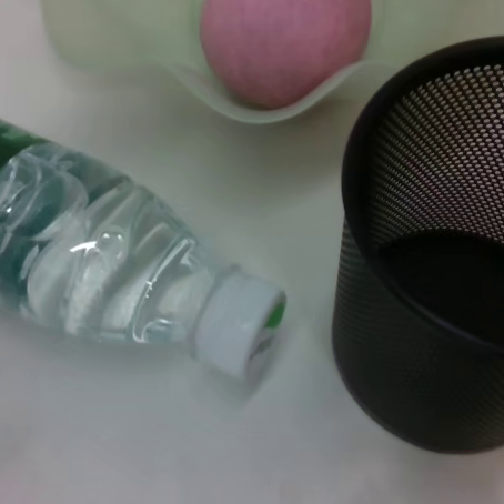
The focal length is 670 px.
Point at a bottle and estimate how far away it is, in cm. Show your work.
Position in the image: (49, 232)
Opposite edges: (27, 317), (94, 160)
Size in the image = sqrt((94 - 27)**2 + (317 - 160)**2) = 171 px
Real size ~ 5.6 cm
Depth = focal length * real size / size in the image = 670 * 5.6 / 171 = 21.9 cm
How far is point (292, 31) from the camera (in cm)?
23.8
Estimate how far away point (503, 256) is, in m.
0.24
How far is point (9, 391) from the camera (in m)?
0.24
